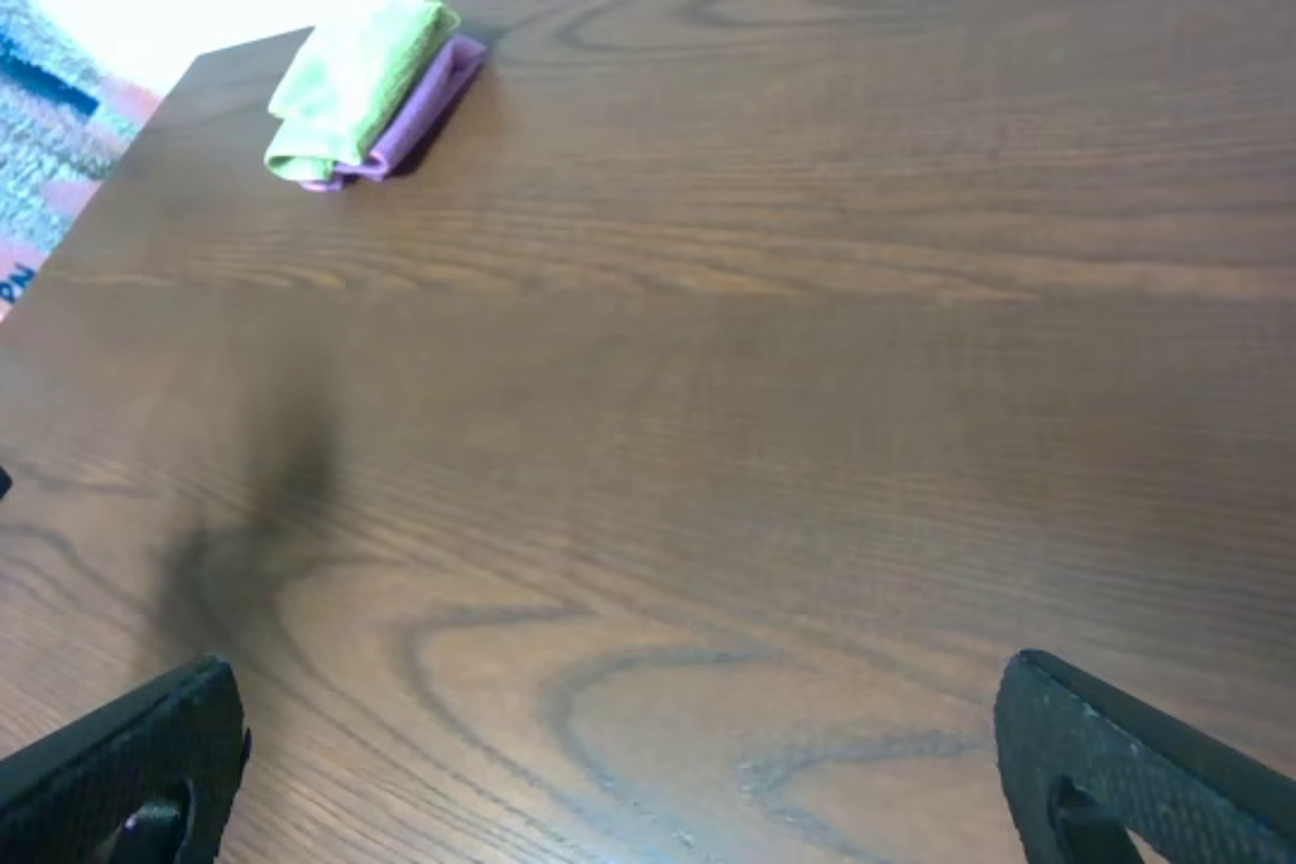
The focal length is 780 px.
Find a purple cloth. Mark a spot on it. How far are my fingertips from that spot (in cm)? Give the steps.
Where the fingertips would meet: at (605, 714), depth ~ 9.5 cm
Purple cloth: at (462, 56), depth ~ 63.3 cm
Forward = object depth - fingertip depth = 63.3 - 9.5 = 53.8 cm
Right of the fingertips ~ -11.9 cm
Down from the fingertips ~ -33.9 cm
Total distance = sqrt(forward**2 + right**2 + down**2) = sqrt(53.8**2 + (-11.9)**2 + (-33.9)**2) = 64.7 cm
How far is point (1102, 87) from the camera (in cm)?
37.3
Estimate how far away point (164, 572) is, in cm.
50.3
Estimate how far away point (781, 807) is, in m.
0.285
